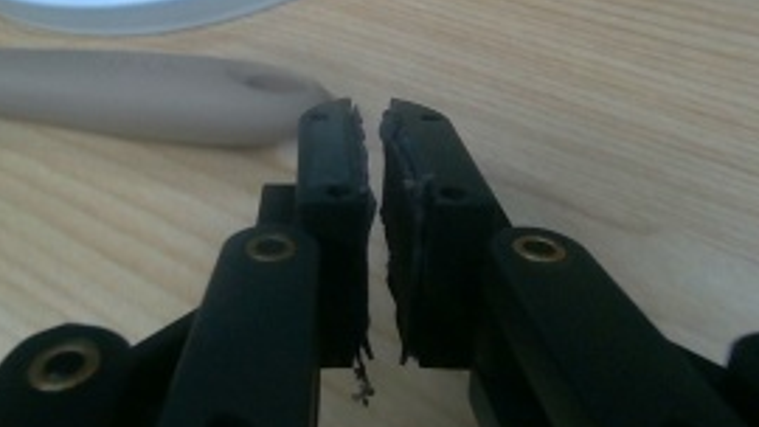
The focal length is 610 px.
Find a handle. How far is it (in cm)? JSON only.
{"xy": [158, 96], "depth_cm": 13.7}
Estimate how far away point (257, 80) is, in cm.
13.6
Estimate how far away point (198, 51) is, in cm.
16.2
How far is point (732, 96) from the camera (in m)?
0.13
